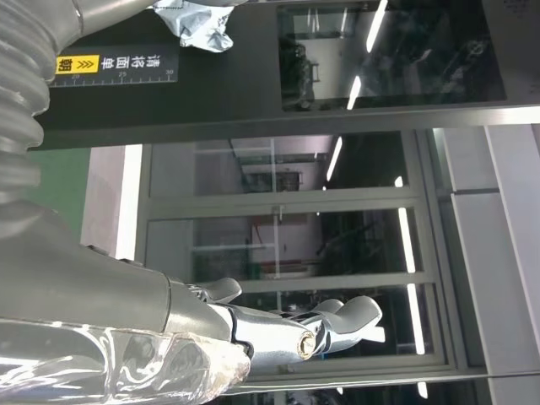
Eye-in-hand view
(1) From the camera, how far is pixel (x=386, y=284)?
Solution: Relative to the camera, pixel (x=386, y=284) sits at a depth of 289.3 cm.
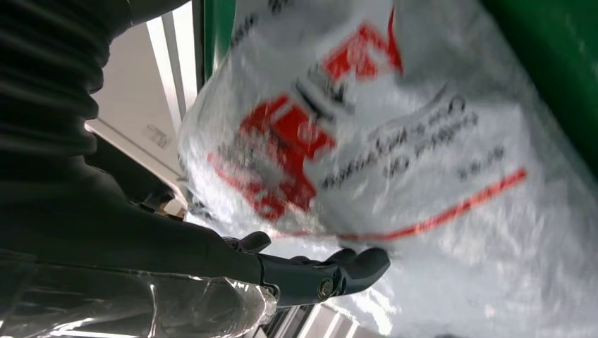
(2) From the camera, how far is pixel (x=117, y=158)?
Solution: Relative to the camera, pixel (x=117, y=158) sits at a depth of 72.0 cm.
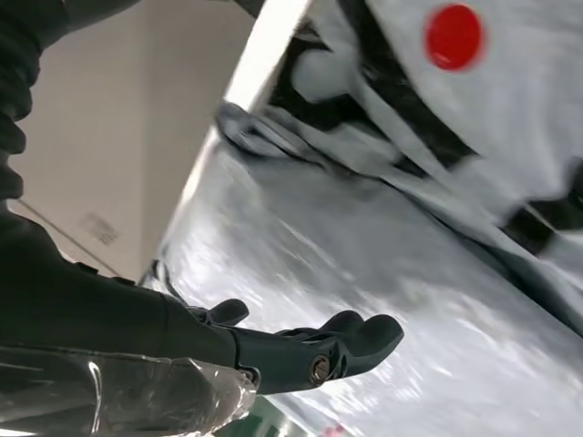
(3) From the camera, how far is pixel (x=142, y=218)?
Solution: Relative to the camera, pixel (x=142, y=218) sits at a depth of 73.8 cm.
